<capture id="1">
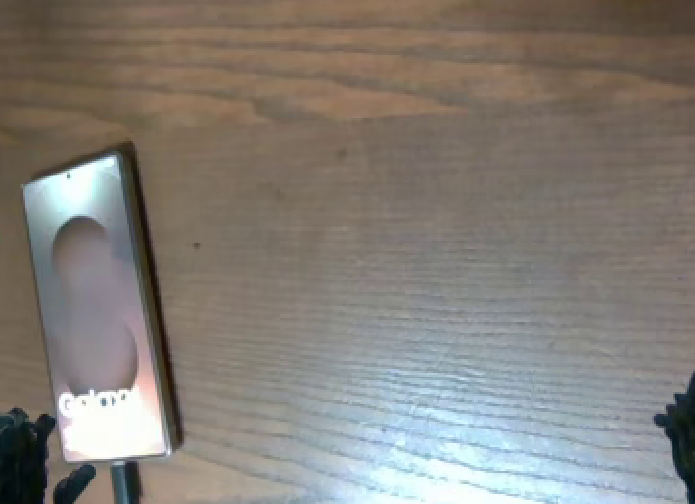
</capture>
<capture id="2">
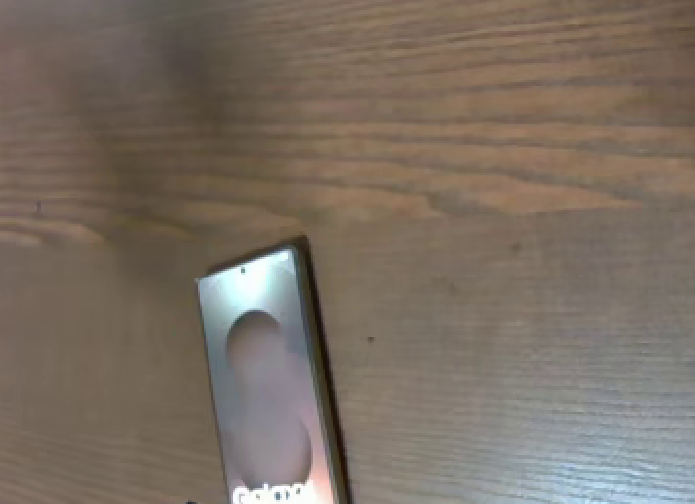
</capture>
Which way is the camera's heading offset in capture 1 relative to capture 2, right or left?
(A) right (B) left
A
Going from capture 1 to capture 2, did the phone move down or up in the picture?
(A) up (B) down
B
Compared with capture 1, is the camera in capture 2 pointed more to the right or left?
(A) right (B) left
B
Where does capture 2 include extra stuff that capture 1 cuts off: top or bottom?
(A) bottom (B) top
B
